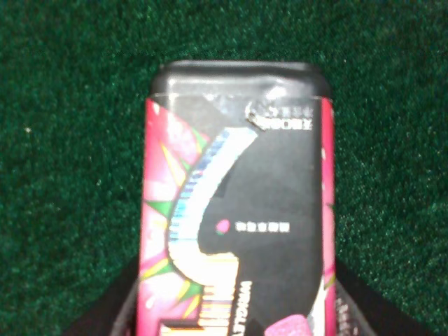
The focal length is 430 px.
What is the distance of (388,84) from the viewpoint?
13.9cm

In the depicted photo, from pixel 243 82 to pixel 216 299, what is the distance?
0.04m

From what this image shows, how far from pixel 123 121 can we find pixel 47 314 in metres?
0.06

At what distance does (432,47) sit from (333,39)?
3.3cm

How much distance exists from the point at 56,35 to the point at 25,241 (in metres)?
0.06

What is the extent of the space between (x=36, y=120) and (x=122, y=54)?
3.3 centimetres

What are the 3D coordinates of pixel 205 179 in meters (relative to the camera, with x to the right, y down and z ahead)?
(-0.004, 0.002, 0.082)

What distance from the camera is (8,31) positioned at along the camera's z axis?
0.13 meters

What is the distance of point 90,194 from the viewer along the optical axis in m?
0.13

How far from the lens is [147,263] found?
0.08m

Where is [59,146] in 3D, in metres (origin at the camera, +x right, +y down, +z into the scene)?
(-0.050, -0.007, 0.130)

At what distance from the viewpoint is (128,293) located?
8.3 cm

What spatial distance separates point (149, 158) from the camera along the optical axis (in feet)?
0.28

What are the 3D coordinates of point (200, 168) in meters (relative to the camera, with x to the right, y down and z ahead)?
(-0.005, 0.000, 0.083)

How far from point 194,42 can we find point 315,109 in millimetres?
65

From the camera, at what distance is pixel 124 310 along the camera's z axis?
3.08 inches

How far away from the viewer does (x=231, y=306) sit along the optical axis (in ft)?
0.27

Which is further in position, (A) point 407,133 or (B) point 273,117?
(A) point 407,133

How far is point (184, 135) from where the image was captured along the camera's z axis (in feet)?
0.27

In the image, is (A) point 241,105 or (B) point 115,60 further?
(B) point 115,60

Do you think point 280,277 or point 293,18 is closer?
point 280,277
